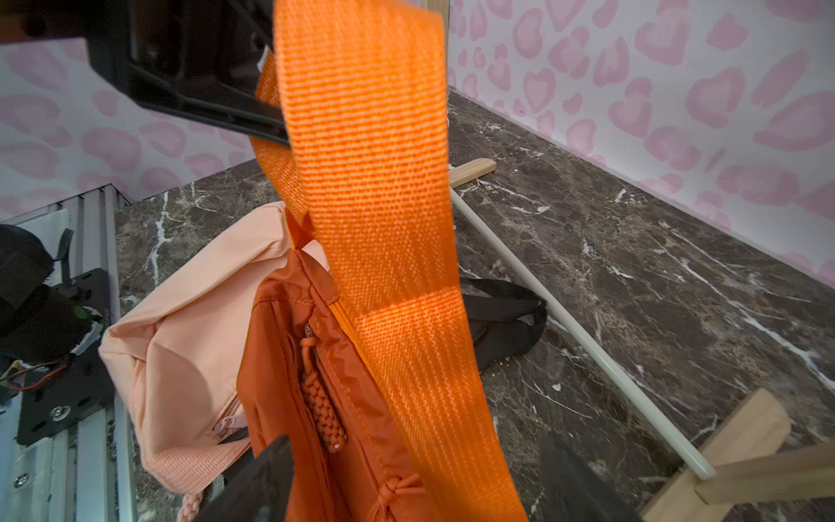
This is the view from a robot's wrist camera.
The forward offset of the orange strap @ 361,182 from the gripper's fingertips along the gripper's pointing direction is 0.8 centimeters.
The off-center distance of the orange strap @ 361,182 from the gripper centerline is 1.8 centimeters left.
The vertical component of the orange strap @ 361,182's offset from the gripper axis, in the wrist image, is 7.3 centimeters up.
